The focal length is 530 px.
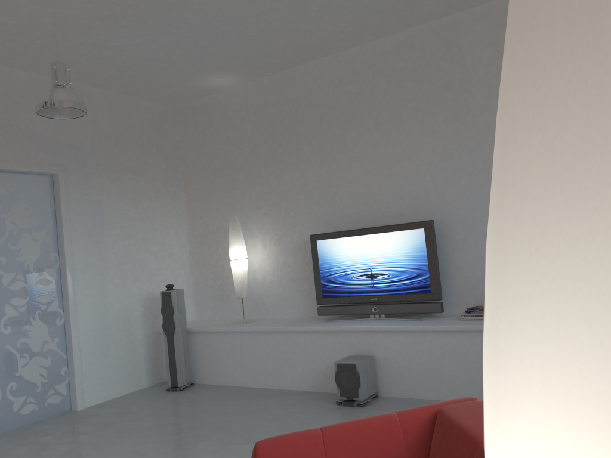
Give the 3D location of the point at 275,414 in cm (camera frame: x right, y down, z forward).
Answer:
(-26, 162, 463)

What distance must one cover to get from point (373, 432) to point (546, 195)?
1908 millimetres

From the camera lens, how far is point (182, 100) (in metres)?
6.84

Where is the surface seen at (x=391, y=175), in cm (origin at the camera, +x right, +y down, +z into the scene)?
(88, -55, 542)

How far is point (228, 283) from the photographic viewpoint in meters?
6.64

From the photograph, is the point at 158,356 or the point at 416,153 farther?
the point at 158,356

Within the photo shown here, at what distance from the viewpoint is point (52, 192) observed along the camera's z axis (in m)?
5.59

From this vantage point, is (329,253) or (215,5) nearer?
(215,5)

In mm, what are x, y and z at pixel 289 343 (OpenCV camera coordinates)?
(-162, 1175, 5415)

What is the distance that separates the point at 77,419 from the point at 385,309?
10.4 feet

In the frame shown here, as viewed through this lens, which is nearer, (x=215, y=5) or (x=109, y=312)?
(x=215, y=5)

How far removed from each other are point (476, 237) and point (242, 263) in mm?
2599

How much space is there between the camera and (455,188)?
5059mm

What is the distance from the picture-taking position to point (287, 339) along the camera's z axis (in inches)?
214

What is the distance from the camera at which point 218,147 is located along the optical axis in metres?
6.70

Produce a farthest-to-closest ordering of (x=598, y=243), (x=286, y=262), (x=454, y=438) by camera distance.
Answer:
(x=286, y=262)
(x=454, y=438)
(x=598, y=243)

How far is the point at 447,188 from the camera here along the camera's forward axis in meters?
5.10

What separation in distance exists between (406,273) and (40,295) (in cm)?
367

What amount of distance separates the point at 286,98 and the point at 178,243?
2342 mm

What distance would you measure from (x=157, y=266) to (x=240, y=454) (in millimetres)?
3289

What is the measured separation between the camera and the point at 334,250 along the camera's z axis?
5.52 m

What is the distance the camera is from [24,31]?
14.8 ft

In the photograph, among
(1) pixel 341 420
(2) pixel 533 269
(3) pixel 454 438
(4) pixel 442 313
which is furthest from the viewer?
(4) pixel 442 313
